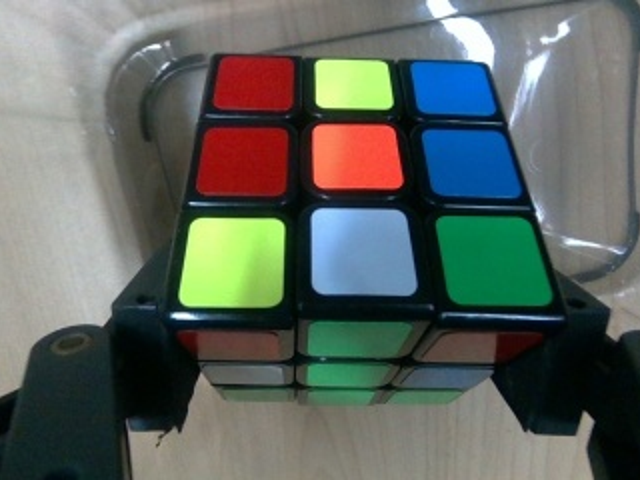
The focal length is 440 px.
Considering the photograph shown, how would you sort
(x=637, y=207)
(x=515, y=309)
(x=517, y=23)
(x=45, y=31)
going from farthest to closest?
(x=637, y=207)
(x=517, y=23)
(x=45, y=31)
(x=515, y=309)

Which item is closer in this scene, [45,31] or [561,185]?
[45,31]

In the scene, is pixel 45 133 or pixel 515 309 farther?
pixel 45 133

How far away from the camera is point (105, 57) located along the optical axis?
13.3cm

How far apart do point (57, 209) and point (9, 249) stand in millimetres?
23

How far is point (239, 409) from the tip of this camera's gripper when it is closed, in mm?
90

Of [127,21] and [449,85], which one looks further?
[127,21]

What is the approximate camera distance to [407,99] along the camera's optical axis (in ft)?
0.249

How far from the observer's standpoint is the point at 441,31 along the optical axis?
0.146 m

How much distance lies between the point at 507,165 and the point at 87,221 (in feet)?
0.433

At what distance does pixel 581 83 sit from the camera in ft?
0.516

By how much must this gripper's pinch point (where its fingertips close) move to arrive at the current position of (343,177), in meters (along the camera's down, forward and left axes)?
(-0.016, -0.046, -0.002)

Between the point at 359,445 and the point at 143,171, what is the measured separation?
0.455ft

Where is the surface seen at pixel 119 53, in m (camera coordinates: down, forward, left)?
(-0.059, 0.133, 0.064)

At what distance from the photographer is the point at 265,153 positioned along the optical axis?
68 mm

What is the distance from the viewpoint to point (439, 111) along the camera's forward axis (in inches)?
2.94

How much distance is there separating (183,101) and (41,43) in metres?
0.046

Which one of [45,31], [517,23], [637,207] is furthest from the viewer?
[637,207]

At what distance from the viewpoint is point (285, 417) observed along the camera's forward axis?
0.572 ft

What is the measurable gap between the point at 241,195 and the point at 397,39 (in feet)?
0.350

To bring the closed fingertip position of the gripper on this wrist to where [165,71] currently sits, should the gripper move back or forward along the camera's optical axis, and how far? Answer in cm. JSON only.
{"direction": "forward", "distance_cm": 2.4}

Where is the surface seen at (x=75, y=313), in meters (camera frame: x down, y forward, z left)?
(0.026, 0.151, 0.089)

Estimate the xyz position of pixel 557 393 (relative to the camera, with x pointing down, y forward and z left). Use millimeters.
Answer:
(23, 68, -36)

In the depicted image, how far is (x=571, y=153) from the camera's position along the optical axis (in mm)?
163

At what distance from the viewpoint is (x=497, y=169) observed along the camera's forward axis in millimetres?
70

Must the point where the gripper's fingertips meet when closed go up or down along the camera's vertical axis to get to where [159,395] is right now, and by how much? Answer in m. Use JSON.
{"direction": "down", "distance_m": 0.018}

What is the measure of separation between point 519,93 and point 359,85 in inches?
4.06
